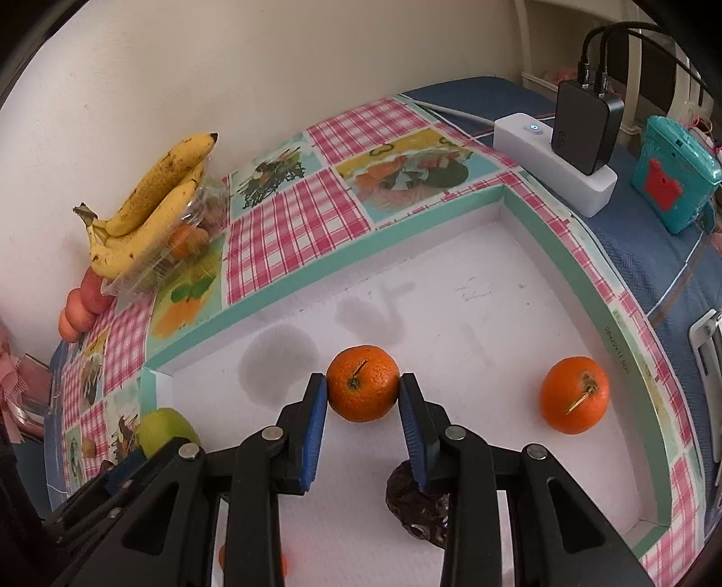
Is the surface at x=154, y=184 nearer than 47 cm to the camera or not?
Yep
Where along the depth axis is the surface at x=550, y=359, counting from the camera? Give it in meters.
Estimated at 0.119 m.
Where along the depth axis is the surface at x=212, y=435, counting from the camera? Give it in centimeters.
Estimated at 15.8 cm.
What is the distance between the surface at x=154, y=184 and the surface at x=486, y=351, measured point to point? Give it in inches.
Close to 13.0 in.
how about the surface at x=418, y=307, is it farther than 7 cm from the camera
Yep
